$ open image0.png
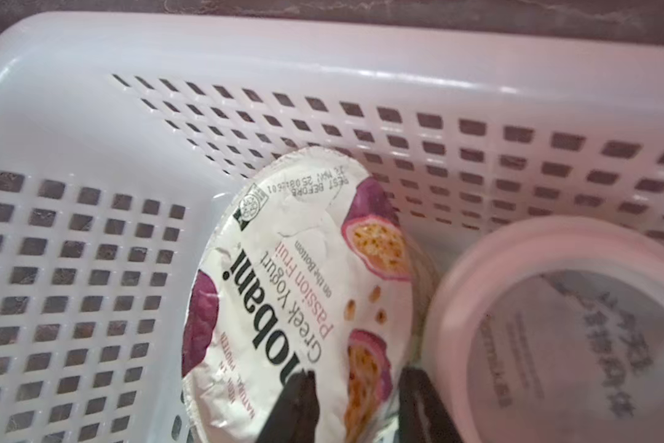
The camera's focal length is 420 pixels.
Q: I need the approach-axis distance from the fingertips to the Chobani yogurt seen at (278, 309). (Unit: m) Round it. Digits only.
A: 0.04
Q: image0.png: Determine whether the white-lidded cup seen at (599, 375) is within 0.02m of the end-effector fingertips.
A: Nope
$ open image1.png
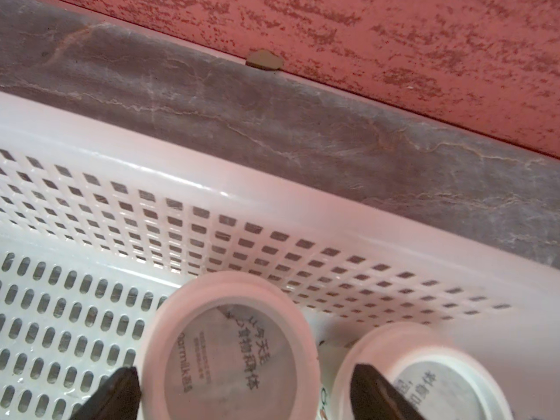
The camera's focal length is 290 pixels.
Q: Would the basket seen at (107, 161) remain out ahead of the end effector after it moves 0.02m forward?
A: Yep
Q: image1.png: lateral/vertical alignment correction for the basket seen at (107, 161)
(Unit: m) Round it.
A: 0.05 left; 0.06 up
